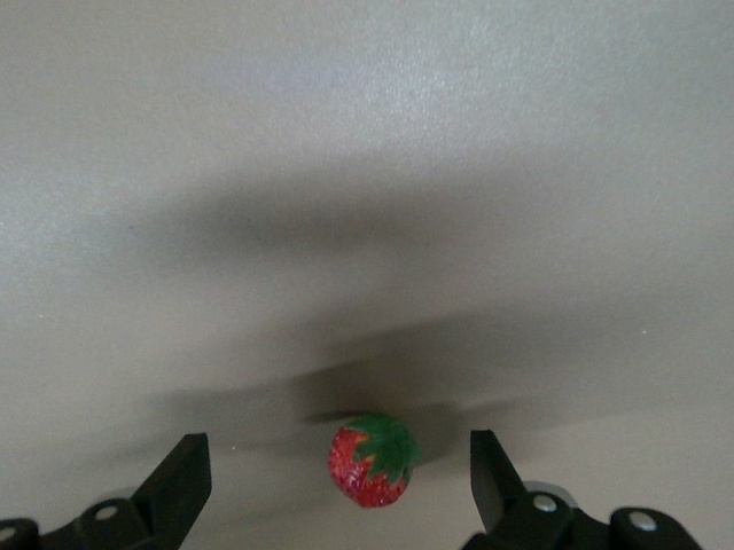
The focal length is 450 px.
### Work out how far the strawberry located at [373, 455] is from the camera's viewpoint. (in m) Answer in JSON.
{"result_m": 0.157}

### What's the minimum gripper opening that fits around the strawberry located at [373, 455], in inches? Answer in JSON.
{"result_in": 1.2}

